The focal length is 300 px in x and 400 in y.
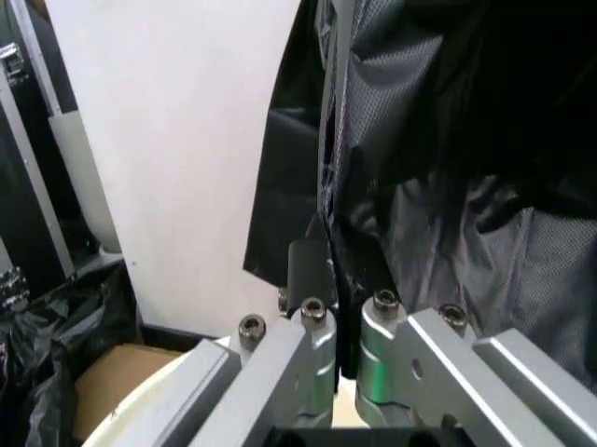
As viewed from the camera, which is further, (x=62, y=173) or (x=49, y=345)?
(x=62, y=173)

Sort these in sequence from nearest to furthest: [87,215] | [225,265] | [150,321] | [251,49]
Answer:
[251,49]
[225,265]
[150,321]
[87,215]

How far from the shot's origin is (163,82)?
562mm

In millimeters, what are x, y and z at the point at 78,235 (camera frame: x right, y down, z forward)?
(-878, 26, 1223)

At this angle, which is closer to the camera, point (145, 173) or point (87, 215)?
point (145, 173)

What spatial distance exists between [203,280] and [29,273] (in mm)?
665

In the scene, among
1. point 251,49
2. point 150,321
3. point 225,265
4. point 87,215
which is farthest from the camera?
point 87,215

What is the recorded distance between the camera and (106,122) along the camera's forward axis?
650 millimetres

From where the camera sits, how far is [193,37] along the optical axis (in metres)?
0.511

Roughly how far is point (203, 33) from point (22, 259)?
2.791 feet

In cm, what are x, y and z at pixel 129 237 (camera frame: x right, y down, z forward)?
(-40.3, 1.9, 73.5)

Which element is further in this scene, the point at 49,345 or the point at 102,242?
the point at 102,242

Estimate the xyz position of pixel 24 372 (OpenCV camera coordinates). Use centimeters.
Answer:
(-57.0, 23.2, 63.5)

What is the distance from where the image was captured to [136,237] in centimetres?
72.4

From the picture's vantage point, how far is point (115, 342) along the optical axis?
28.89 inches

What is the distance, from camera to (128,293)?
0.797 m

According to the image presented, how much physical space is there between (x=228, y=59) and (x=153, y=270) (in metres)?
0.441

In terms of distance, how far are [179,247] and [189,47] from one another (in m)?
0.318

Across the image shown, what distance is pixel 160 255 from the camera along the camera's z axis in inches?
27.95

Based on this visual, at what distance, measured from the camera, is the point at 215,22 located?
48.7cm

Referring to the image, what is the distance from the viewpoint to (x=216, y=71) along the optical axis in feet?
1.680

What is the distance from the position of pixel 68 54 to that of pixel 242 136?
0.427m

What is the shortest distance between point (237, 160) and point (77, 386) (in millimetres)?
507
